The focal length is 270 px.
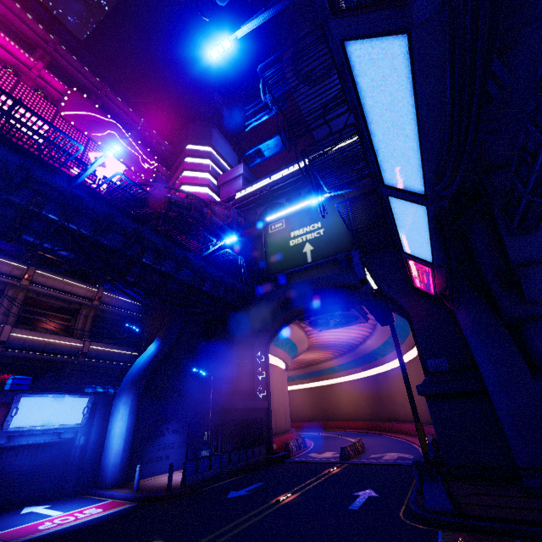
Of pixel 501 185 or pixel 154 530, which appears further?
pixel 501 185

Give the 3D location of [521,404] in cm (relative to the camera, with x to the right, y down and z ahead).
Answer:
(967, 516, 1048)

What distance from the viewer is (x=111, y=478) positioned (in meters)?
14.4

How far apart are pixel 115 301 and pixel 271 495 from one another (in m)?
20.3

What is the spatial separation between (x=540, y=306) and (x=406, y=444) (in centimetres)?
2036

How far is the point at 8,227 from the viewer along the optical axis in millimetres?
11461

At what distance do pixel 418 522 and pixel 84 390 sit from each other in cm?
1823

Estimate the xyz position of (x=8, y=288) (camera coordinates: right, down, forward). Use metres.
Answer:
(-18.36, 1.21, 18.92)

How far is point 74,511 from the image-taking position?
11.4 m

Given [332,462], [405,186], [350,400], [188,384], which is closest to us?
[405,186]

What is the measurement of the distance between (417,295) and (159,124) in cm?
4720

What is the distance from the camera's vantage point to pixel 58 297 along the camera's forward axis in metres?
21.5

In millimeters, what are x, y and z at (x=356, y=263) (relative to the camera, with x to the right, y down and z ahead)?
(2524, -211, 7957)

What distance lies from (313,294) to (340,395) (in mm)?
35647

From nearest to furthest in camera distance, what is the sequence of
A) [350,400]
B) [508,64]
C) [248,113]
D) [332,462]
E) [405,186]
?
[405,186] → [508,64] → [332,462] → [350,400] → [248,113]

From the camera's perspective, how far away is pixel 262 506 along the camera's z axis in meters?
10.7

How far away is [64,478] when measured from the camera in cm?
1466

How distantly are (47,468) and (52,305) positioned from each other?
1174 cm

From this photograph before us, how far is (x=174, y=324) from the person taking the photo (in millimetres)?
20781

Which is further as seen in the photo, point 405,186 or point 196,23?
point 196,23

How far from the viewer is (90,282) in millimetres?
23922

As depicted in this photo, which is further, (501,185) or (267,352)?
(267,352)

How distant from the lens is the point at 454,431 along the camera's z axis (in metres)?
13.0
